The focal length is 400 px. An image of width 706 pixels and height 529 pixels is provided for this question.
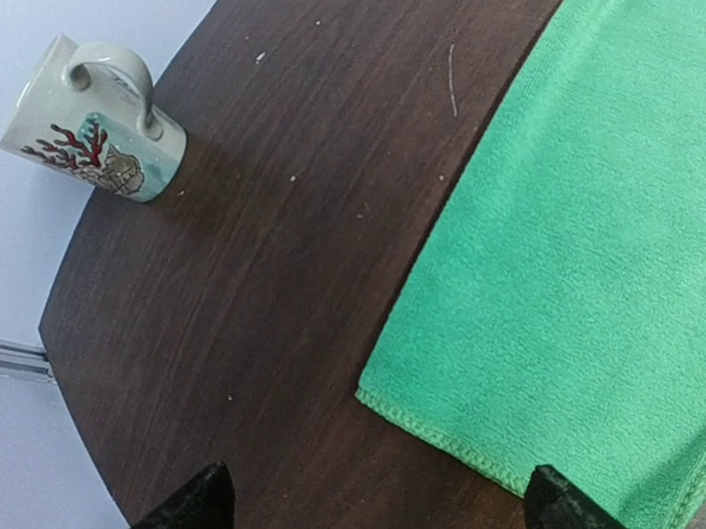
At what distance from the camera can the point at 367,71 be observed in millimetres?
233

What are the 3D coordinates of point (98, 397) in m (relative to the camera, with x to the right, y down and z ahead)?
(-0.214, 0.107, 0.279)

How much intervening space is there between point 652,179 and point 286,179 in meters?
0.19

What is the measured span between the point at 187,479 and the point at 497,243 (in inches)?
8.62

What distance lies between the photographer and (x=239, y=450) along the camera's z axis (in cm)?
19.6

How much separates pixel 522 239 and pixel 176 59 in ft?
1.37

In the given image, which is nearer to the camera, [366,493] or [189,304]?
[366,493]

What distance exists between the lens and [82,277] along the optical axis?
346mm

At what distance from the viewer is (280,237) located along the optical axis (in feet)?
0.73

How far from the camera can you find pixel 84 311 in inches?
12.76

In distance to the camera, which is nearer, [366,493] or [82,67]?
[366,493]

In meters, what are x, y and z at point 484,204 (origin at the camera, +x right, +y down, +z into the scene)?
(0.056, -0.026, 0.165)

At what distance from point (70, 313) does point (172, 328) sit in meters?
0.19

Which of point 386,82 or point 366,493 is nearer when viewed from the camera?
point 366,493

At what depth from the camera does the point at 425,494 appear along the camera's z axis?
146 mm

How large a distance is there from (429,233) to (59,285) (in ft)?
1.38

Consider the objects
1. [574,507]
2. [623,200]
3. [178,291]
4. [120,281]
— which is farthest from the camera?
[120,281]

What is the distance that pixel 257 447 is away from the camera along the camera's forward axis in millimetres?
191

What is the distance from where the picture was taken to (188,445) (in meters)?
0.21

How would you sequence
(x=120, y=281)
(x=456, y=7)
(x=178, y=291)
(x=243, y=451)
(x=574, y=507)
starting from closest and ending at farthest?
(x=574, y=507) < (x=243, y=451) < (x=456, y=7) < (x=178, y=291) < (x=120, y=281)

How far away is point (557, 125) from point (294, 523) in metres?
0.23

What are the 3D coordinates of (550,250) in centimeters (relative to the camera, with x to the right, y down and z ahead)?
(7.9, -0.6, 14.9)

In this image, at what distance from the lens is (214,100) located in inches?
12.17
